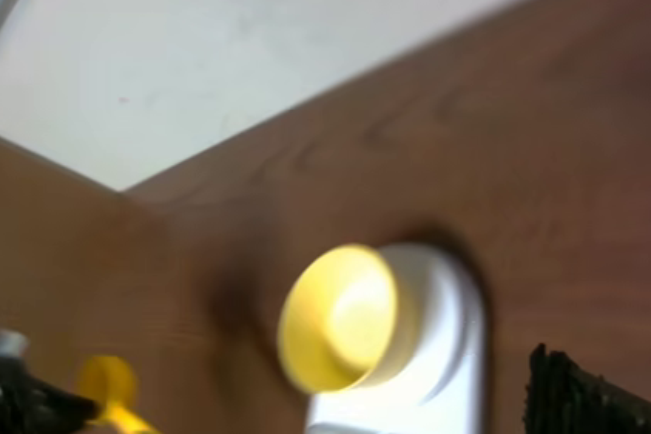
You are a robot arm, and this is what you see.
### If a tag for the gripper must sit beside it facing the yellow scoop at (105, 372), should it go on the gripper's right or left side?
left

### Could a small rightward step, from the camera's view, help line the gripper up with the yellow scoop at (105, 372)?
no

